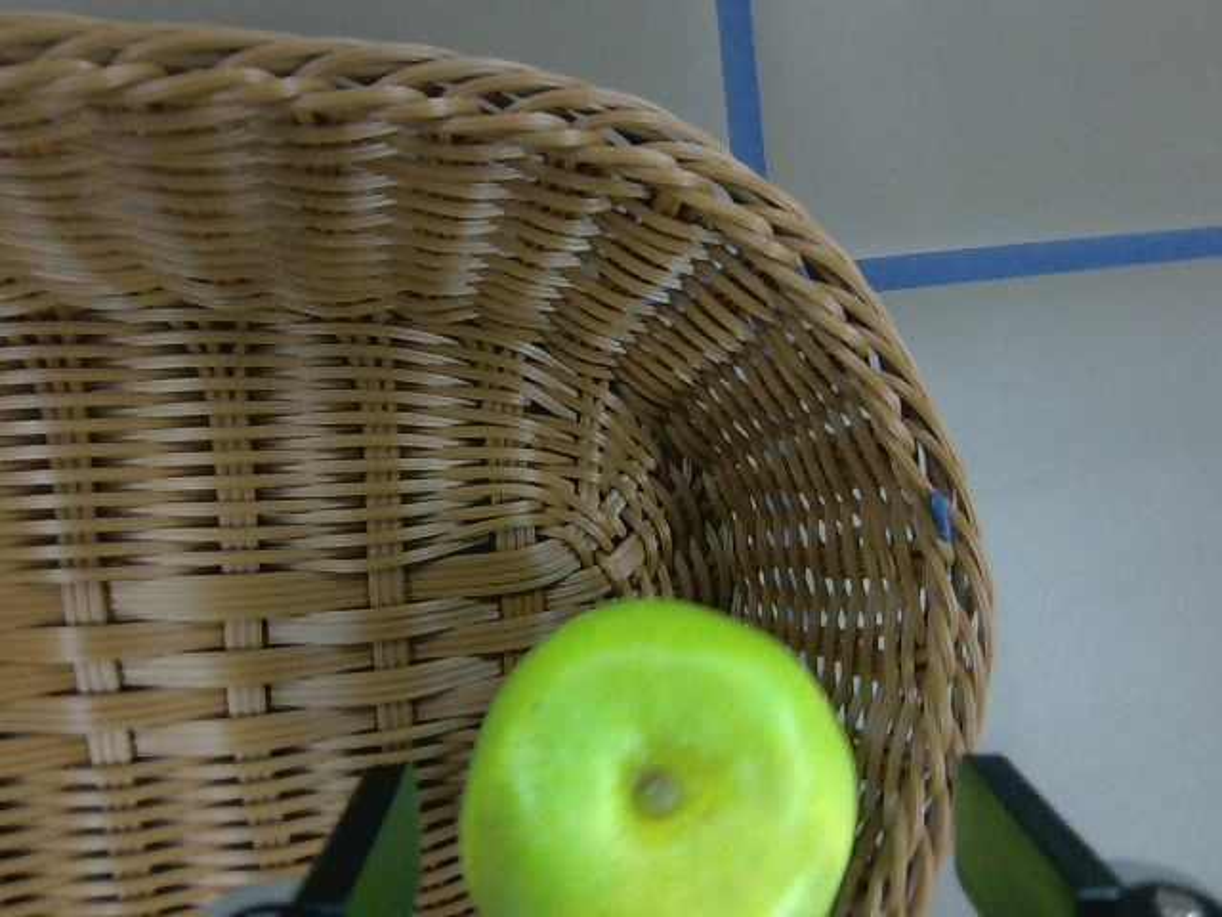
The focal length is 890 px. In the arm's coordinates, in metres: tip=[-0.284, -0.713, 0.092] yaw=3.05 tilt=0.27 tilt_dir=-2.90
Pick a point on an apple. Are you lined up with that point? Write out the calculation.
Apple: pixel (663, 772)
Going straight down, the gripper lands at: (654, 748)
Error right in the image ≈ 0.002 m
Error up in the image ≈ -0.005 m
Image right, in the arm's axes = (cos(yaw), sin(yaw)) = (cos(3.05), sin(3.05)) = (-0.996, 0.091)
Image up, in the arm's axes = (-sin(yaw), cos(yaw)) = (-0.091, -0.996)
Move = error right · image right + error up · image up = 0.002 · (-0.996, 0.091) + (-0.005) · (-0.091, -0.996) = (-0.002, 0.005) m
New position = tip + move = (-0.284, -0.713) + (-0.002, 0.005) = (-0.286, -0.708) m
Distance to move = √((-0.002)² + 0.005²) = 0.005 m
Lined up (within 0.02 m)? 0.005 < 0.02, so yes
